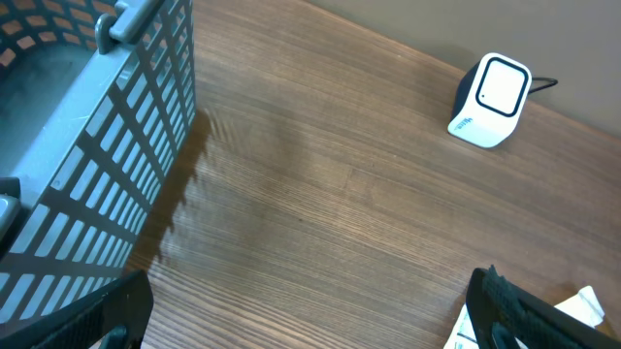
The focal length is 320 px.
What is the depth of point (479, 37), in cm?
53.6
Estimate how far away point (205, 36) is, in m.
0.507
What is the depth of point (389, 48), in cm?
57.3
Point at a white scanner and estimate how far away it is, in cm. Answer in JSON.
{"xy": [495, 85], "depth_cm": 48.7}
